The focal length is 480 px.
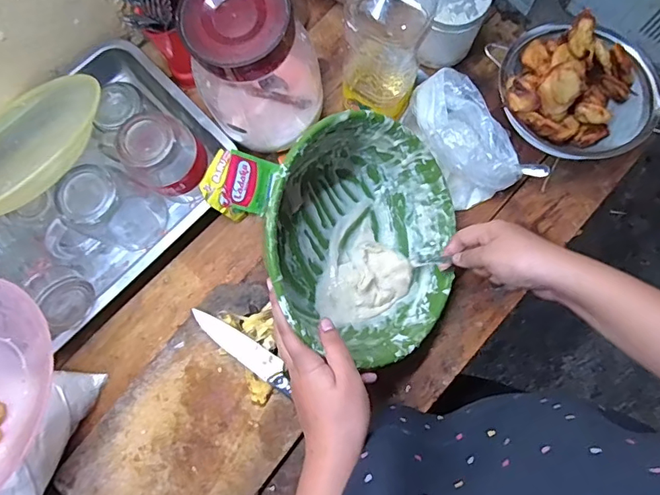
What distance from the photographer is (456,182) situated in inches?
22.30

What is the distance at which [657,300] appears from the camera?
36.0 centimetres

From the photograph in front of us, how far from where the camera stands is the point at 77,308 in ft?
1.756

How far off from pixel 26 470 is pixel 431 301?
1.424 feet

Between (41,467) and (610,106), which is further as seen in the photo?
(610,106)

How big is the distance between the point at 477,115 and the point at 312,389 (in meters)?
0.354

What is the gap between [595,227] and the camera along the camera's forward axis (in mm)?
1274

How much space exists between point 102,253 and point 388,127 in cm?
38.3

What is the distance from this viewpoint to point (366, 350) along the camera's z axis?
0.478 metres

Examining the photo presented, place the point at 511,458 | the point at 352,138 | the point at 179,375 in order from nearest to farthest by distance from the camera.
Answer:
the point at 511,458 < the point at 352,138 < the point at 179,375

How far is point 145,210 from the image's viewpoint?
23.40 inches

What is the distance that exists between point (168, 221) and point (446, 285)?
34.5cm

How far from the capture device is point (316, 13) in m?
0.631

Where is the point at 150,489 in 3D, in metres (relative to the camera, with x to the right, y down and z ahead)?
(-0.187, 0.253, 0.528)

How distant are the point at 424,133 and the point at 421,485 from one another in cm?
34.4

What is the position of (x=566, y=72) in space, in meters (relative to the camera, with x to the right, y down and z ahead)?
(0.255, -0.189, 0.503)

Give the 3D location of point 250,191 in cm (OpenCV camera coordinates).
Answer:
(-9.3, -6.6, 56.7)

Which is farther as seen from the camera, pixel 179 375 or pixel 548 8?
pixel 548 8

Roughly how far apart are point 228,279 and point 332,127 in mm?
236

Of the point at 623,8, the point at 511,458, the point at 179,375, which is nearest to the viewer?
the point at 511,458

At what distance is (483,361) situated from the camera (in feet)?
4.173

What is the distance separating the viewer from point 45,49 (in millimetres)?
557
